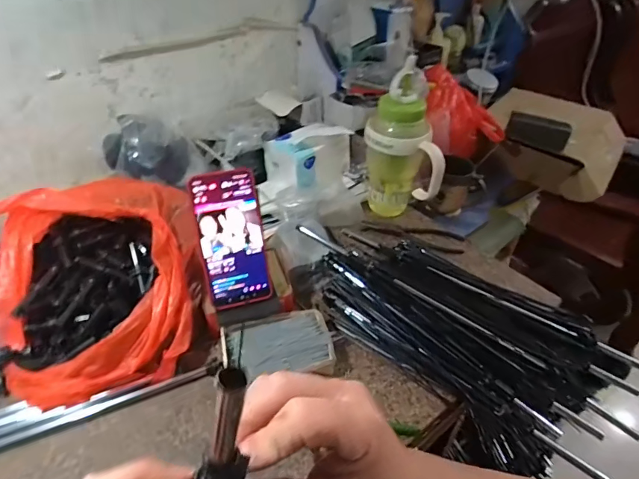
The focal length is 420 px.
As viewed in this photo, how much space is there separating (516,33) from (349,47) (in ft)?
2.22

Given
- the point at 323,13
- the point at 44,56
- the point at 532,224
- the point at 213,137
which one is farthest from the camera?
the point at 532,224

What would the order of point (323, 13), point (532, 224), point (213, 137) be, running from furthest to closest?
point (532, 224), point (323, 13), point (213, 137)

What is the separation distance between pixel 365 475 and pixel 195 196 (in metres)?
0.38

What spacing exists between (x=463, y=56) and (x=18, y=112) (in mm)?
1105

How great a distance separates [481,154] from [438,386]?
0.60 m

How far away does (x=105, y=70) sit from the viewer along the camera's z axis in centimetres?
68.7

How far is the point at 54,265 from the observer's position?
54.6cm

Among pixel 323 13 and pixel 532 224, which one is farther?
pixel 532 224

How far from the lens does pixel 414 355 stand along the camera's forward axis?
53.1 cm

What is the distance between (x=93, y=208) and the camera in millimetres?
543

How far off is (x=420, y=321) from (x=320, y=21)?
2.205 feet

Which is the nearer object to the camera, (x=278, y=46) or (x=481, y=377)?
(x=481, y=377)

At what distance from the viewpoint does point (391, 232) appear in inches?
28.82

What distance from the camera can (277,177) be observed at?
792 millimetres

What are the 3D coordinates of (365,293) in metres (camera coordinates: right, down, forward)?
(0.063, 0.074, 0.578)

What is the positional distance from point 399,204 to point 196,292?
0.44 m

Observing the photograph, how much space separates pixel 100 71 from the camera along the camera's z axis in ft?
2.24

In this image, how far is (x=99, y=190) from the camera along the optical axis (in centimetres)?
58.0

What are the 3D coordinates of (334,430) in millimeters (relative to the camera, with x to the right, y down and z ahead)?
(6, 81, 177)

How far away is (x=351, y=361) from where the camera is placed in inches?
21.30

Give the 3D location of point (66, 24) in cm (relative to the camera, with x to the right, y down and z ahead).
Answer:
(-37.2, -31.7, 61.9)

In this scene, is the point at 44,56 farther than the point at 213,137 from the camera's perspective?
No
